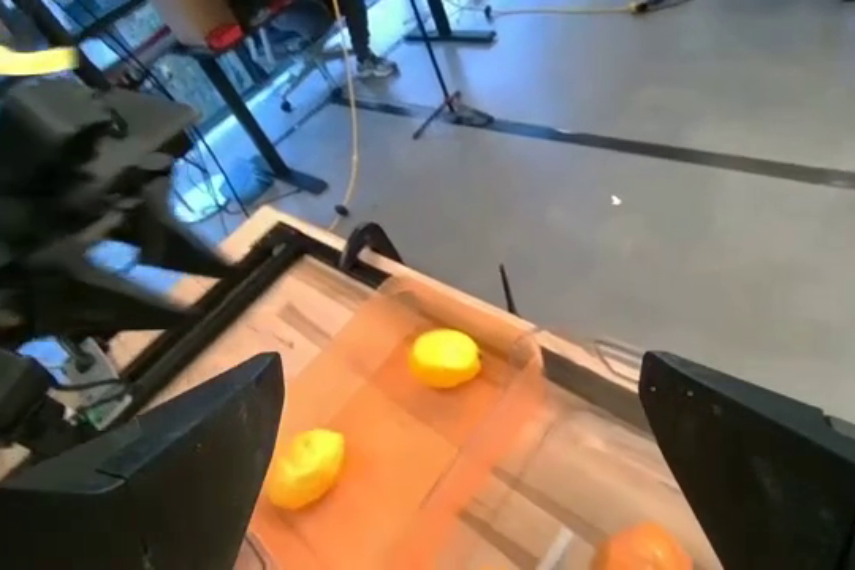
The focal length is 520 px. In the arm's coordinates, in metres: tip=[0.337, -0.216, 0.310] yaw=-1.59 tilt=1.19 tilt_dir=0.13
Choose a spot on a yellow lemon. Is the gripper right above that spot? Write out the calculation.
Yellow lemon: at (307, 466)
Spot straight below the gripper: below the picture
Gap right in the picture ~ -0.220 m
Gap up in the picture ~ 0.143 m
Picture right, in the arm's axes = (cos(yaw), sin(yaw)) = (cos(-1.59), sin(-1.59)) = (-0.019, -1.000)
Picture up, in the arm's axes = (-sin(yaw), cos(yaw)) = (1.000, -0.019)
Move = gap right * picture right + gap up * picture up = -0.220 * (-0.019, -1.000) + 0.143 * (1.000, -0.019) = (0.147, 0.217) m
Goal = tip + move = (0.337, -0.216) + (0.147, 0.217) = (0.484, 0.001) m
Length of the move = sqrt(0.147**2 + 0.217**2) = 0.262 m
Lined up (within 0.02 m)? 0.262 >= 0.02, so no
